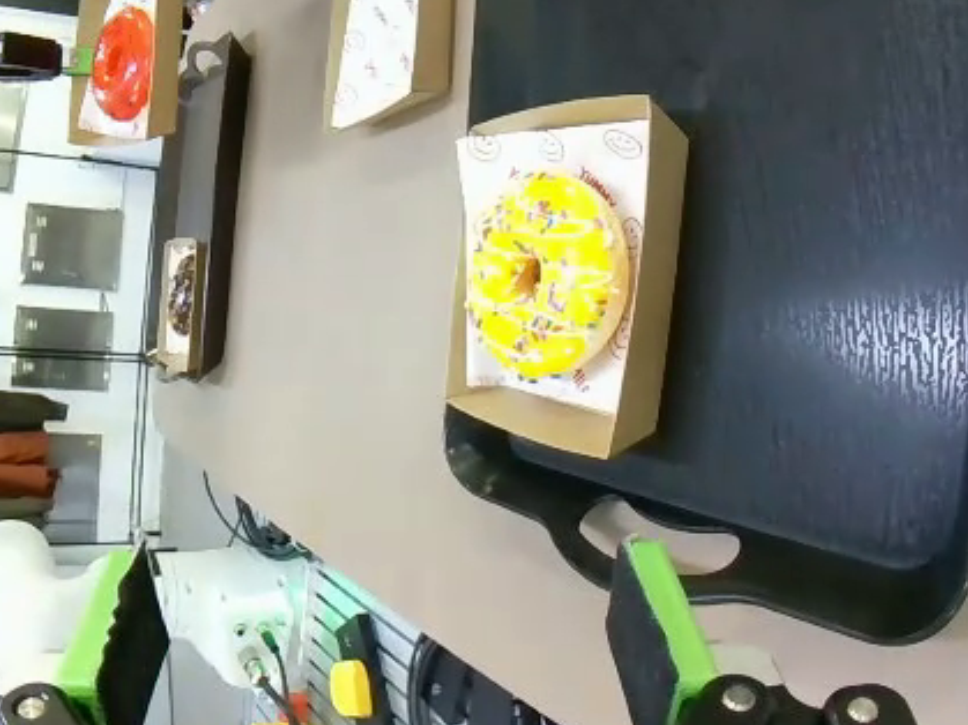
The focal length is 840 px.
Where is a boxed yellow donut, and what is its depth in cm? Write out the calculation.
Pixel: (571, 185)
Opposite edges: (558, 447), (574, 103)
Size in the image = √((574 - 558)² + (447 - 103)²) = 344 px
True size ≈ 14.9 cm
Distance = focal length × true size / size in the image = 840 × 14.9 / 344 = 36.4 cm
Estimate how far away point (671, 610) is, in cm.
11.0
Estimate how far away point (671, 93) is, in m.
0.34
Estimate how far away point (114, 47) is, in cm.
62.0
